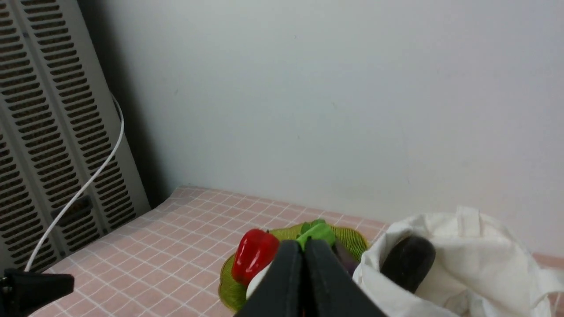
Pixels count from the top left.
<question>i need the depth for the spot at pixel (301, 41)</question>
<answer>Estimated at 684mm.</answer>
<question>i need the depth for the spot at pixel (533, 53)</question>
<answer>Estimated at 489mm.</answer>
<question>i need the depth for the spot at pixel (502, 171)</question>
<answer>Estimated at 568mm.</answer>
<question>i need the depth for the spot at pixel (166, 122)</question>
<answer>Estimated at 1037mm.</answer>
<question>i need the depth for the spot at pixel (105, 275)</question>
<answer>Estimated at 704mm.</answer>
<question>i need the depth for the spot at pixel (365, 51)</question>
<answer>Estimated at 620mm.</answer>
